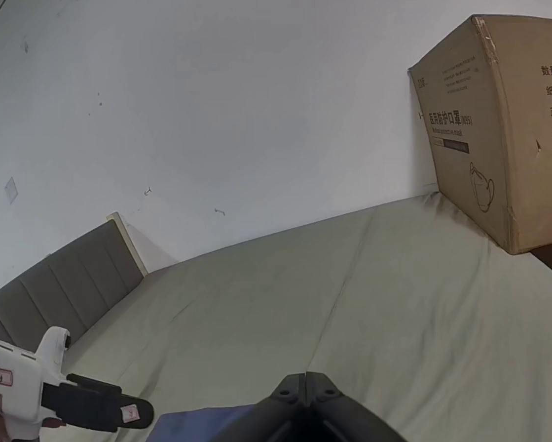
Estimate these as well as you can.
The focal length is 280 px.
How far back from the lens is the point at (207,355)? About 0.528 metres from the camera.
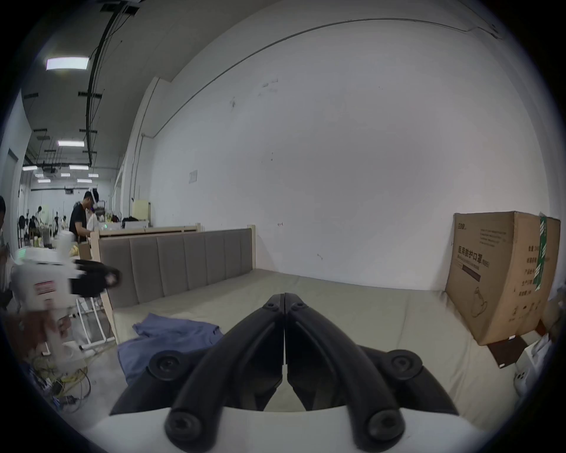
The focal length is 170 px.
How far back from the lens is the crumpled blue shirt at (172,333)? About 0.454 metres from the camera.
